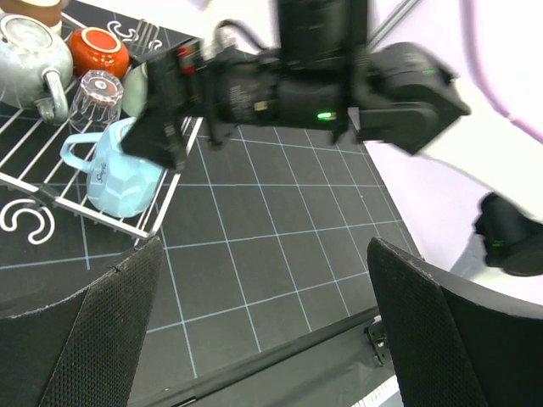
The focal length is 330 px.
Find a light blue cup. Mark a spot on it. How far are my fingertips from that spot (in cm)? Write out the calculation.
Where the fingertips would meet: at (264, 246), depth ≈ 14.9 cm
Light blue cup: at (121, 180), depth ≈ 36.3 cm
Forward = object depth - fingertip depth = 36.3 - 14.9 = 21.4 cm
Right of the fingertips ≈ -16.1 cm
Down from the fingertips ≈ -4.6 cm
Distance = √(forward² + right² + down²) = √(21.4² + (-16.1)² + (-4.6)²) = 27.2 cm
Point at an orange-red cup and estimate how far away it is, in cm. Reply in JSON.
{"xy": [97, 50], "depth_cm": 45.7}
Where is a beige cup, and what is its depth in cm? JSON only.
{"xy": [134, 84], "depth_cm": 48.8}
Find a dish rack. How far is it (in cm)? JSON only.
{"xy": [46, 194], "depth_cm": 35.8}
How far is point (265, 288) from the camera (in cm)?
54.8
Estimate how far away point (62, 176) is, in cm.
45.0
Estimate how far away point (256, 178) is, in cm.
66.3
